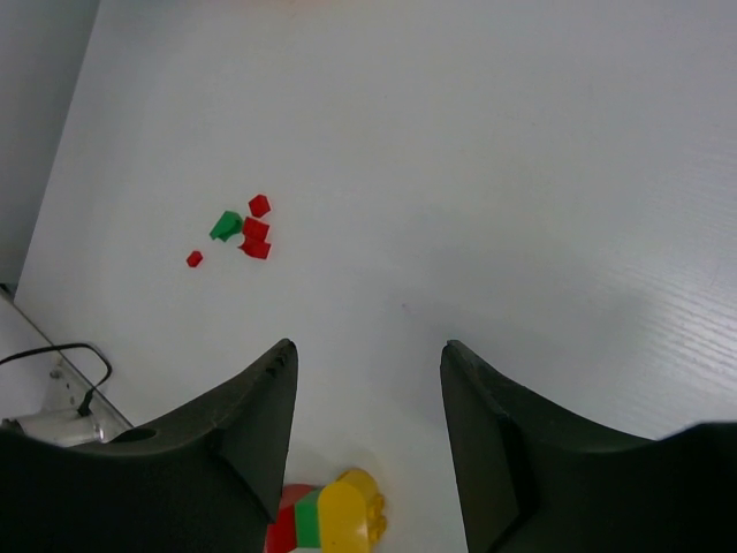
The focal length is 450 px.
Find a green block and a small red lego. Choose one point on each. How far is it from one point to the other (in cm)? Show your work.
Green block: pixel (228, 225), depth: about 42.8 cm
Small red lego: pixel (259, 206), depth: about 42.4 cm
Offset across the image: about 3.5 cm
Depth offset = 42.8 - 42.4 = 0.4 cm
Distance = sqrt(offset across the image^2 + depth offset^2) = sqrt(3.5^2 + 0.4^2) = 3.5 cm
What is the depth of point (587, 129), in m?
0.294
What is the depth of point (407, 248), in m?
0.352
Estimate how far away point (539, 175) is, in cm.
30.8
